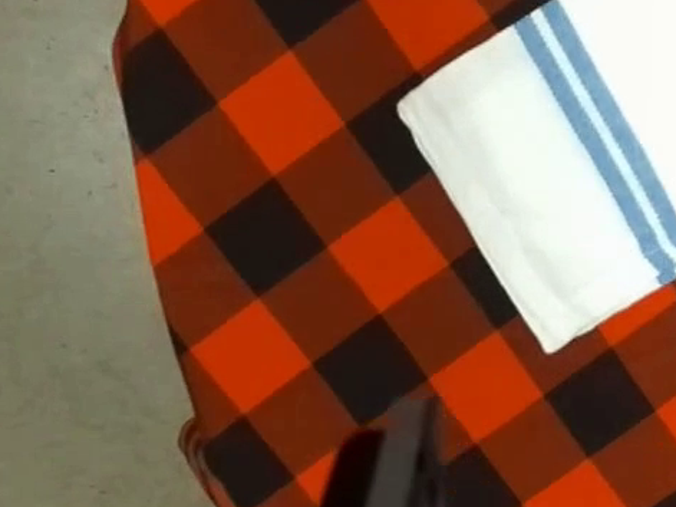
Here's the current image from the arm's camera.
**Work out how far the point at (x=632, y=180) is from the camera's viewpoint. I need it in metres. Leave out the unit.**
0.475

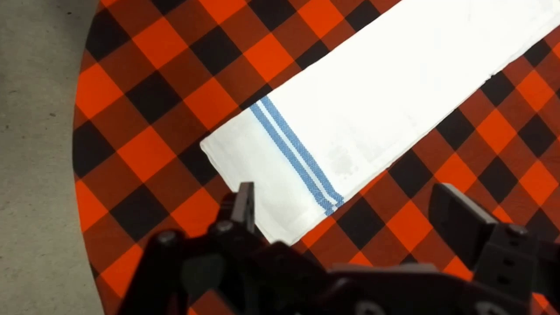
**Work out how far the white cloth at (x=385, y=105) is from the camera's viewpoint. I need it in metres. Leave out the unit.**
0.358

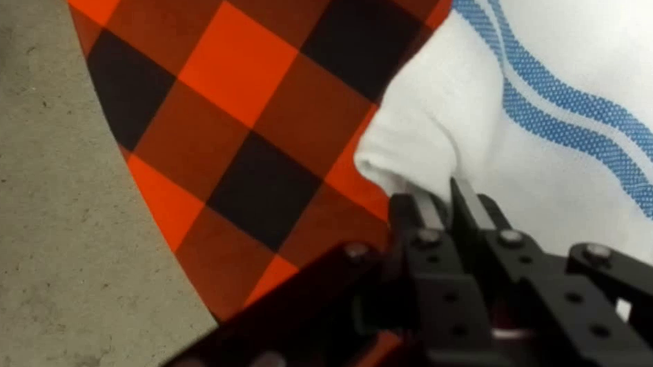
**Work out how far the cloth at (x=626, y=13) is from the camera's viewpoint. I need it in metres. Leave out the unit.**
0.163

